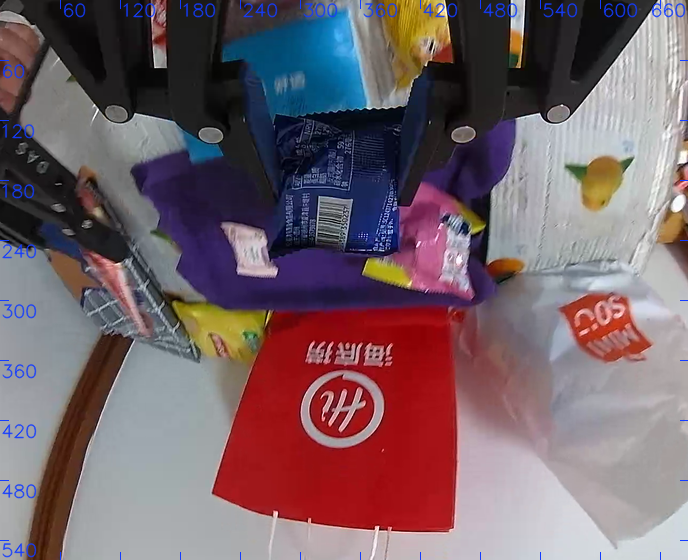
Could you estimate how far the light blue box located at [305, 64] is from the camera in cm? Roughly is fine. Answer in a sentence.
The camera is separated from the light blue box located at [305, 64] by 18 cm.
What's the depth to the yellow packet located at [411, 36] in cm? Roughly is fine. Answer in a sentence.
The camera sees the yellow packet located at [411, 36] at a depth of 16 cm.
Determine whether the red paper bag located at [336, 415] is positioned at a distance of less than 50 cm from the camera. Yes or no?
yes
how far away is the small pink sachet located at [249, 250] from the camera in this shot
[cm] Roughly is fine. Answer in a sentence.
The small pink sachet located at [249, 250] sits 35 cm from the camera.
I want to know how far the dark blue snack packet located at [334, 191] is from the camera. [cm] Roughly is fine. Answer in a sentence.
From the viewpoint of this photo, the dark blue snack packet located at [334, 191] is 11 cm away.
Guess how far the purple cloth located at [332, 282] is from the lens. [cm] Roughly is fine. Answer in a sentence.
The depth of the purple cloth located at [332, 282] is 39 cm.
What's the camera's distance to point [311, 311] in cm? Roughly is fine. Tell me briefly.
The range from the camera to point [311, 311] is 40 cm.
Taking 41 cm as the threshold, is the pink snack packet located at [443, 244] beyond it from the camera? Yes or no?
no
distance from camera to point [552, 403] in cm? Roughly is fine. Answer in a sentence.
The estimated depth of point [552, 403] from the camera is 23 cm.
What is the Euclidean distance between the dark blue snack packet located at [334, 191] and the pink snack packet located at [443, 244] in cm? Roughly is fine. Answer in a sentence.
Between the dark blue snack packet located at [334, 191] and the pink snack packet located at [443, 244], the distance is 18 cm.
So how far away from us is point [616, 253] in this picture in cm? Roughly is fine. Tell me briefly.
Point [616, 253] lies at roughly 30 cm from the camera.
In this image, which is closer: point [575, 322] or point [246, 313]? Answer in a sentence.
Between point [575, 322] and point [246, 313], the one that comes first in depth is point [575, 322].
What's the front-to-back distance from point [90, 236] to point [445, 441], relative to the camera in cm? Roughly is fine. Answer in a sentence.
Along the depth axis, point [445, 441] lies beyond point [90, 236] by 12 cm.
